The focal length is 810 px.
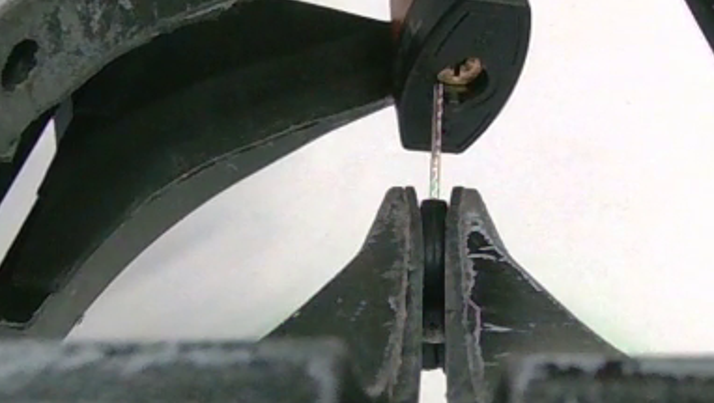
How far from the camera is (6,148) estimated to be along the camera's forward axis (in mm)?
111

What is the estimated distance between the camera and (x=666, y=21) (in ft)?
0.997

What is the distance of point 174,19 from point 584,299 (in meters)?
0.251

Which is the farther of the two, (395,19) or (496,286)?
(395,19)

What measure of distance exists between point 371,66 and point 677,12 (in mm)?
168

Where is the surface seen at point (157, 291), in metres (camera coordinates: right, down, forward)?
(-0.099, 0.044, 0.430)

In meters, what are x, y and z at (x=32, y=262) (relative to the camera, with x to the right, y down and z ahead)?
(-0.057, 0.010, 0.153)

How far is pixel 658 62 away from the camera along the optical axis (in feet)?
1.011

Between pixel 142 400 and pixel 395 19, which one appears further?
pixel 395 19

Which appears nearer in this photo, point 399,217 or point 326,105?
point 399,217

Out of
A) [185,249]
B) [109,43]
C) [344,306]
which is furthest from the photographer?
[185,249]

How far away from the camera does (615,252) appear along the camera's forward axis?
1.077ft

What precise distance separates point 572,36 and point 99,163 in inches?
8.53

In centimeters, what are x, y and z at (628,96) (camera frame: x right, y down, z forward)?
(11.1, -4.3, 31.5)

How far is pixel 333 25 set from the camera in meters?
0.201

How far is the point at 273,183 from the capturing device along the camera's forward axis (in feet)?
1.284

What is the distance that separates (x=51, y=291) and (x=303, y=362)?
0.409ft

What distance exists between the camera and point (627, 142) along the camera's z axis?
31.9 centimetres

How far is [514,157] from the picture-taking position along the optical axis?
340 mm

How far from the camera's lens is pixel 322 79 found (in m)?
0.190

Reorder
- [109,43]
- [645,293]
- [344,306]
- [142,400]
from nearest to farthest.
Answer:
[142,400]
[344,306]
[109,43]
[645,293]

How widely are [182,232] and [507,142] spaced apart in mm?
174

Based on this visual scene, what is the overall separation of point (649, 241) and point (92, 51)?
26.0 centimetres
